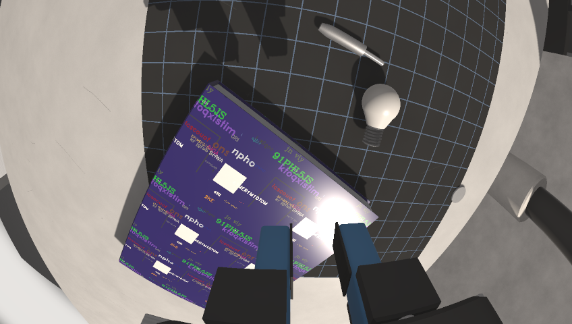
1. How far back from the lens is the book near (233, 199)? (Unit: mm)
about 164 mm
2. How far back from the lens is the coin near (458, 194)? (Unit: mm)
about 200 mm
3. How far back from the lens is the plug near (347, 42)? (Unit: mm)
about 131 mm
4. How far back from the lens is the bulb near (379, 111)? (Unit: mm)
about 136 mm
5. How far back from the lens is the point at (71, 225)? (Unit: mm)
about 212 mm
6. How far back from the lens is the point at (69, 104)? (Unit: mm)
about 143 mm
